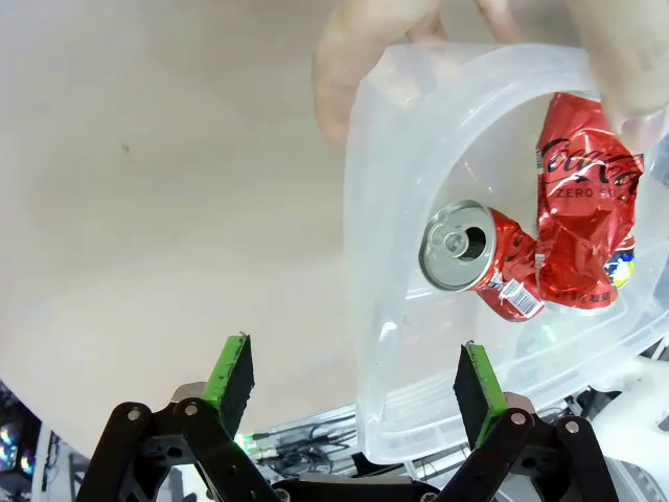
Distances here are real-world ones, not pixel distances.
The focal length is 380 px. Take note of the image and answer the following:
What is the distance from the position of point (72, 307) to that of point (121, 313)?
0.056 m

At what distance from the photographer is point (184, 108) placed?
0.262 metres

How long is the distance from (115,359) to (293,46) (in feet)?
1.217

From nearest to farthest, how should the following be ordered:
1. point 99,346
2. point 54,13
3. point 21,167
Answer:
point 54,13 < point 21,167 < point 99,346

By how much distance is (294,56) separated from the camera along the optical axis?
0.264 m

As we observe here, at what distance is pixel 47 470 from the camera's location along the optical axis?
1264mm

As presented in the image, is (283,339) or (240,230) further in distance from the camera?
(283,339)

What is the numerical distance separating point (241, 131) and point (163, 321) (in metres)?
0.212

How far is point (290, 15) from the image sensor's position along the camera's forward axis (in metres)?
0.244

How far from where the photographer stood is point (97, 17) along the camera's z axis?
201 mm

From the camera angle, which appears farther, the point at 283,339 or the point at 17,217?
the point at 283,339

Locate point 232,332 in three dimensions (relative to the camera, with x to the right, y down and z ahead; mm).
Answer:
(-110, 82, 395)

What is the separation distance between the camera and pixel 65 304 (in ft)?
1.044

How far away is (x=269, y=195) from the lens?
1.057 feet

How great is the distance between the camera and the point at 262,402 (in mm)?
477

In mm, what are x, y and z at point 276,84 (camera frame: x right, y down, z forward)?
(-45, -134, 272)

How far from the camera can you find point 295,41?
0.842ft

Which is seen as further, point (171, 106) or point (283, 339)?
point (283, 339)

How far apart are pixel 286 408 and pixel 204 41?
454mm

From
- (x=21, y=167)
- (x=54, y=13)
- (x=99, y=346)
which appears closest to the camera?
(x=54, y=13)

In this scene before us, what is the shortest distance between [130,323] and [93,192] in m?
0.148

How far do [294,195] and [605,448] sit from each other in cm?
71.4

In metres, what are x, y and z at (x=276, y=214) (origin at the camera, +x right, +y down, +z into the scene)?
(-0.051, -0.037, 0.334)
